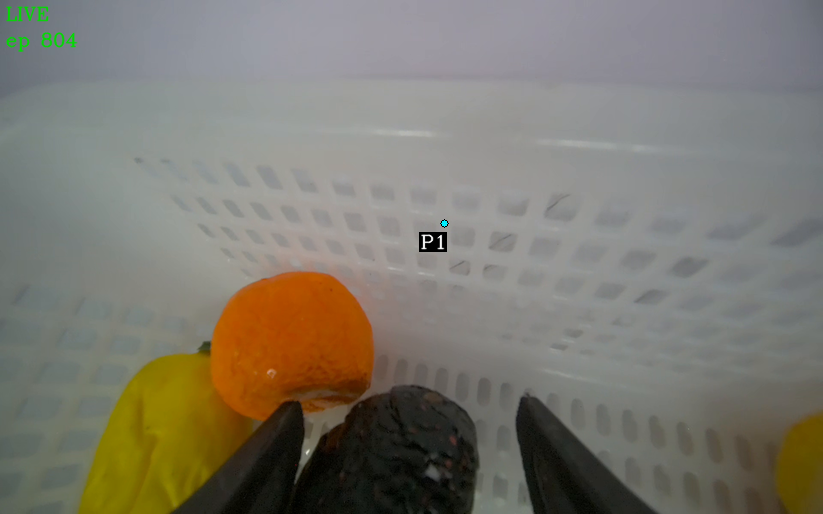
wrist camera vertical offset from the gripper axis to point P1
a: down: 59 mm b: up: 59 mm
b

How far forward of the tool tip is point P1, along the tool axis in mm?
8 mm.

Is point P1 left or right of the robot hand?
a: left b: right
b

